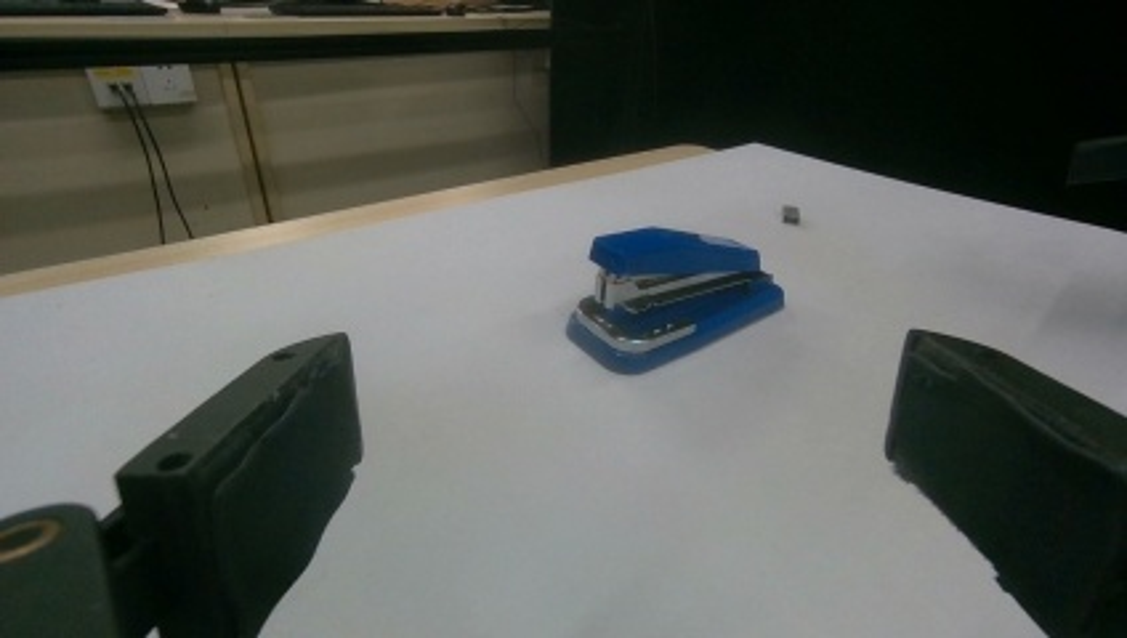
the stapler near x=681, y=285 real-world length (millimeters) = 116
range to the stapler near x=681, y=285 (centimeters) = 31.6
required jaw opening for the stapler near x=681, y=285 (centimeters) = 6.8
